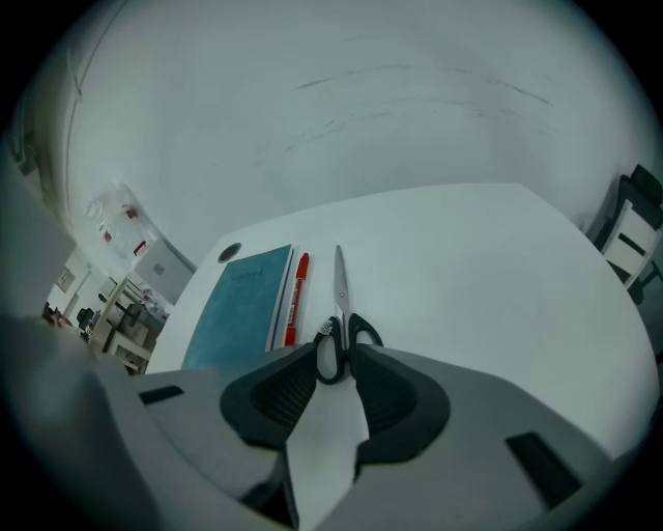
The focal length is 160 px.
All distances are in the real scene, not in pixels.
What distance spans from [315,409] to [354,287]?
131mm

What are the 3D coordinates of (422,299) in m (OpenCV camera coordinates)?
(0.094, 0.035, 0.150)

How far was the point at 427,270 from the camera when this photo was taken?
0.172 metres

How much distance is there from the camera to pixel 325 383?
0.388 ft

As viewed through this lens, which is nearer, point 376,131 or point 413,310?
point 413,310

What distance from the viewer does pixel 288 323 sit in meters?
0.164

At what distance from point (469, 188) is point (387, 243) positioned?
296mm

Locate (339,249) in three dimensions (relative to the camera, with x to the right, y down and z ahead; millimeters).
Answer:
(10, -26, 236)

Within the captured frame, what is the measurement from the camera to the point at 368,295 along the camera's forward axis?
172 mm

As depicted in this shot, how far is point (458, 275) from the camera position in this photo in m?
0.154

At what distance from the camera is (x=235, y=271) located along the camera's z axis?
0.257m

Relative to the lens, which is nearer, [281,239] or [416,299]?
[416,299]

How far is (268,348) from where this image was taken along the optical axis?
14.6cm

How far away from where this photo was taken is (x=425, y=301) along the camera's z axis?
0.484ft

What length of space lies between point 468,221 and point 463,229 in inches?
1.21

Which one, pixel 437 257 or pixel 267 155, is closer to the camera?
pixel 437 257

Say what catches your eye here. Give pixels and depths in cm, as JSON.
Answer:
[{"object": "blue notebook", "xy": [240, 306], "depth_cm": 19.4}, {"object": "red marker", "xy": [298, 285], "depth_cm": 20.0}, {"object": "scissors", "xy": [341, 306], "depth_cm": 17.1}]

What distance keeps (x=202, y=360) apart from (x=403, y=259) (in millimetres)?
292
